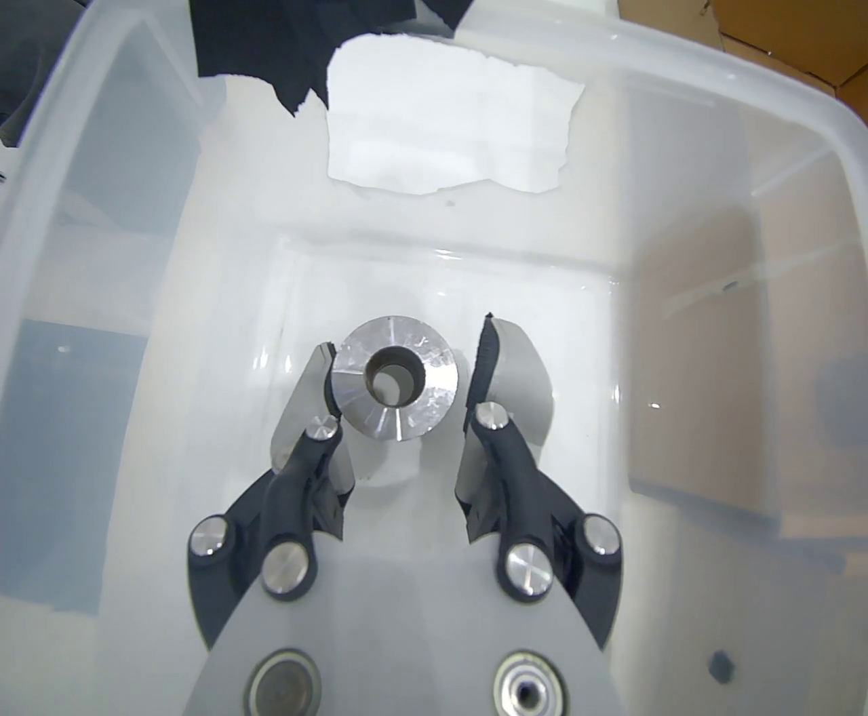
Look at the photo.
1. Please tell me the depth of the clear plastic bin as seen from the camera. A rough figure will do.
Around 0.12 meters
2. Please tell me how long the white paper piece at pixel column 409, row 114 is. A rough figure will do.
Around 0.07 meters
